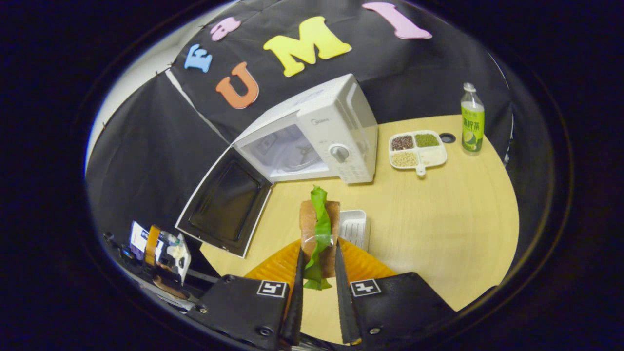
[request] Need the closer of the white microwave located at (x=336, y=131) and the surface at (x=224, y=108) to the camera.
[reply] the white microwave located at (x=336, y=131)
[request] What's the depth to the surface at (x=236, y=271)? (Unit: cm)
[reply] ~38.6 cm
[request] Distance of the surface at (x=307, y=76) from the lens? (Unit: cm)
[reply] ~57.3 cm
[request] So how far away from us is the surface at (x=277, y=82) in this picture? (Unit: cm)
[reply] ~61.9 cm
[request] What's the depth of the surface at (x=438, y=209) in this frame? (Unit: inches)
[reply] ~9.1 in
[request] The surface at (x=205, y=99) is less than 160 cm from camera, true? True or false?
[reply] true
